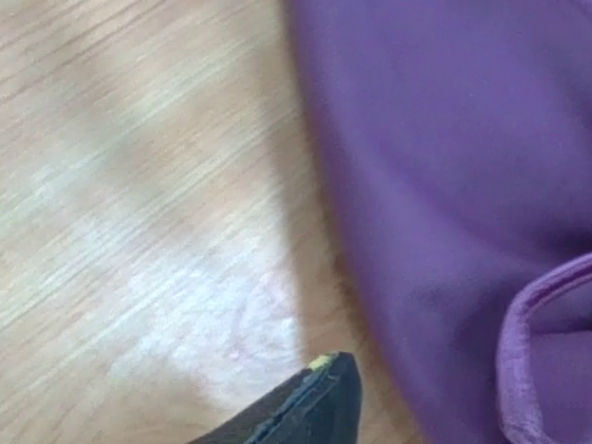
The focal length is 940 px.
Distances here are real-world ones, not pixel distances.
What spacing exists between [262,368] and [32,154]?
0.057 m

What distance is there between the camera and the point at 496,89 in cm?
21.9

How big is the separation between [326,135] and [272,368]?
1.95 inches

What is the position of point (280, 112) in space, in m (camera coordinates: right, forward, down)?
(-0.002, 0.202, -0.022)

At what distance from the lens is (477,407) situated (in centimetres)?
18.1

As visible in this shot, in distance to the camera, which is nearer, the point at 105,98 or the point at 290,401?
the point at 290,401

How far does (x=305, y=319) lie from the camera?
19.6 centimetres

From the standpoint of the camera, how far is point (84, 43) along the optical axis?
0.192 meters

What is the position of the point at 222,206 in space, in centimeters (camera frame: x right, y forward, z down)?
(-1.3, 19.5, -0.3)

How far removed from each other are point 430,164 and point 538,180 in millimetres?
28

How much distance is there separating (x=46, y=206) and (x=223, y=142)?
35mm

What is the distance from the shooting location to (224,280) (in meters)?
0.192

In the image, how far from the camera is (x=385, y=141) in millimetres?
206

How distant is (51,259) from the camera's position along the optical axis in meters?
0.183

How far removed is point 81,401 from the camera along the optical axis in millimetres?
180

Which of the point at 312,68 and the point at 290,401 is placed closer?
the point at 290,401

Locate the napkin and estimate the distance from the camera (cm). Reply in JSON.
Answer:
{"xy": [516, 68], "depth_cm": 22.2}

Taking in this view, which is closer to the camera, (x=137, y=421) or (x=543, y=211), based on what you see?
(x=137, y=421)
